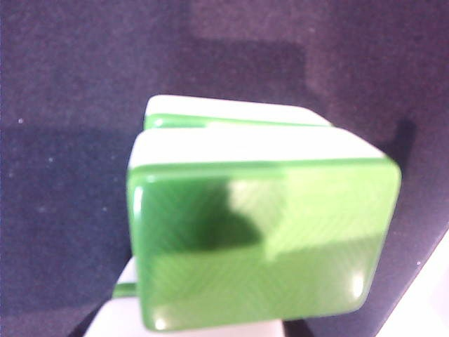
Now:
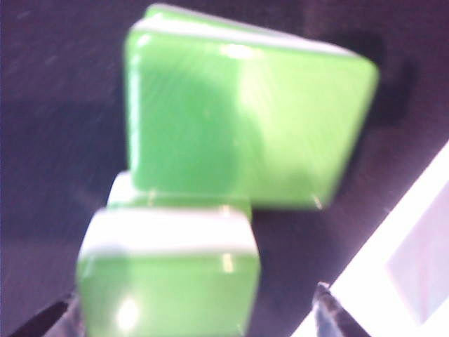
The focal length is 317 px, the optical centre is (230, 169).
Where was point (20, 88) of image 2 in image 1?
[13, 194]
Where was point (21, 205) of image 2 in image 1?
[25, 306]
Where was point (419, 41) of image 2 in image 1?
[434, 94]
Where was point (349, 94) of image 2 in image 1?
[378, 203]
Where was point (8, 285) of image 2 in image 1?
out of view
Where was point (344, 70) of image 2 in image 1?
[370, 181]
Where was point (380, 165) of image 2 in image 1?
[405, 219]
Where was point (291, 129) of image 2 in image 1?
[315, 244]
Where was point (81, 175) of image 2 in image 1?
[86, 271]
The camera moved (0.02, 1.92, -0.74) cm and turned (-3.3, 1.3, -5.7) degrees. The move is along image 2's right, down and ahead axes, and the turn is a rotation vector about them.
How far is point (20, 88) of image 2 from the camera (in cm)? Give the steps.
In image 1: (13, 194)
Lens distortion: small
Corrected for the turn = (13, 194) rotated by (3.3, -1.3, 5.7) degrees = (2, 154)
Shift in y = 154 - 88 = 66 px
Pixels from centre = 154 - 169 = -15 px
Depth = (focal length · move down - pixels from centre · move ahead) / shift = (317 · 1.92 - (-15) · (-0.74)) / 66 = (608.64 - 11.1) / 66 = 597.54 / 66 = 9.1 cm
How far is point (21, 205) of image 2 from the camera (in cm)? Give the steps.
In image 1: (25, 306)
Lens distortion: small
Corrected for the turn = (25, 306) rotated by (3.3, -1.3, 5.7) degrees = (7, 266)
Shift in y = 266 - 205 = 61 px
Pixels from centre = 266 - 169 = 97 px
Depth = (focal length · move down - pixels from centre · move ahead) / shift = (317 · 1.92 - 97 · (-0.74)) / 61 = (608.64 - (-71.78)) / 61 = 680.42 / 61 = 11.2 cm
